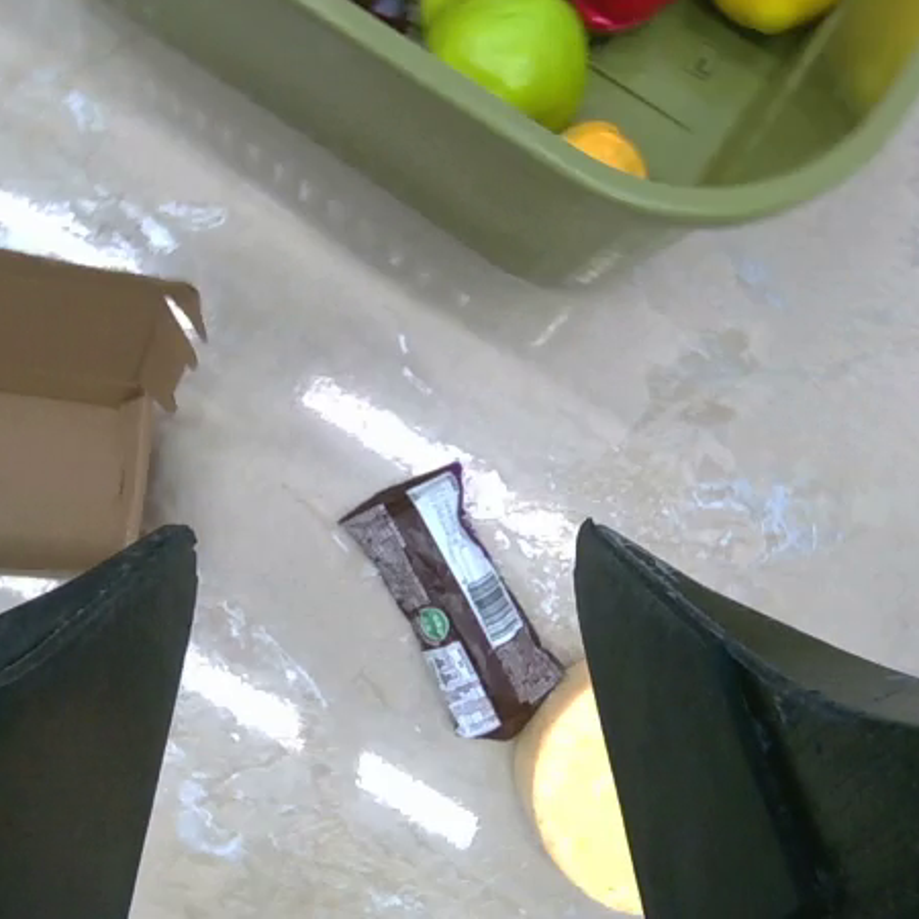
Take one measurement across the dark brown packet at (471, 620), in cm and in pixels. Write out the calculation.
Physical size ≈ 12.2 cm
Edge pixels: (395, 486), (528, 720)
Apparent size = √((528 - 395)² + (720 - 486)²) = 269 px
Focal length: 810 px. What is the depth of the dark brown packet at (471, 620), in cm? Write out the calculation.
Depth = focal length × physical size / apparent size = 810 × 12.2 / 269 = 36.7 cm
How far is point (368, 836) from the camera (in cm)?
37.1
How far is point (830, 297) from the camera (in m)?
0.403
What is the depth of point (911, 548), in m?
0.397
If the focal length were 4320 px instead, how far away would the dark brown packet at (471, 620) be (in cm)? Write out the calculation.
Depth = focal length × physical size / apparent size = 4320 × 12.2 / 269 = 195.9 cm
